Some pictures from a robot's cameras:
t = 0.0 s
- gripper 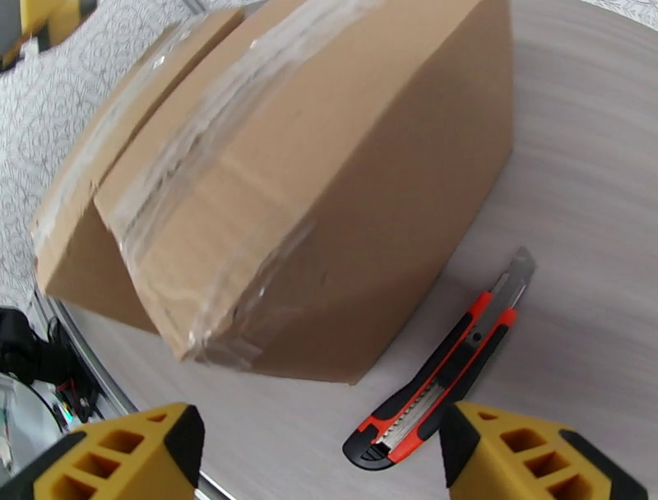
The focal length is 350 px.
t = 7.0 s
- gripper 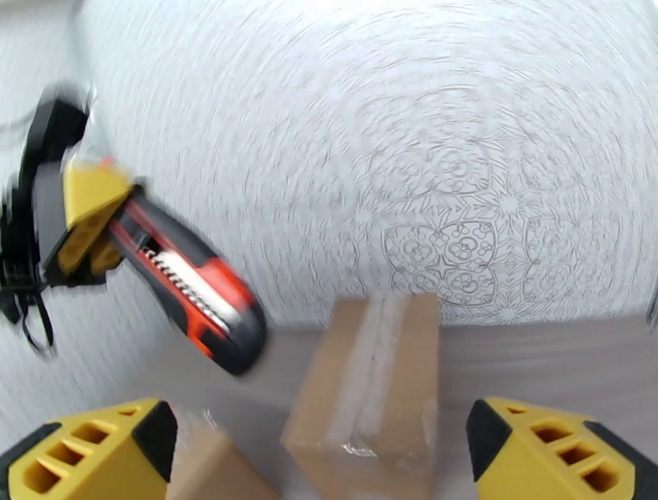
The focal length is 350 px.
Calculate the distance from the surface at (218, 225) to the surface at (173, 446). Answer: Approximately 0.648 m.
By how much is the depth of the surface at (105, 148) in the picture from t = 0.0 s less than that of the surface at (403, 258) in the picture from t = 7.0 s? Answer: 0.411 m.
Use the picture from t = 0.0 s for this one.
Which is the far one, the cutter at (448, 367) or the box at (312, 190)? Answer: The cutter.
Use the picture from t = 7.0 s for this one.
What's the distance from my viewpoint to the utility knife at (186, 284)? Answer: Approximately 0.152 m.
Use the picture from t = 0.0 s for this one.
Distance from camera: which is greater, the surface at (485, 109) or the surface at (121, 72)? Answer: The surface at (121, 72).
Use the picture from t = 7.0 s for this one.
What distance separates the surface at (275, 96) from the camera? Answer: Approximately 0.532 m.
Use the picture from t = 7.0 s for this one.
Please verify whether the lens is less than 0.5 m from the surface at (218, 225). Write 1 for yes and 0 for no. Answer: 0
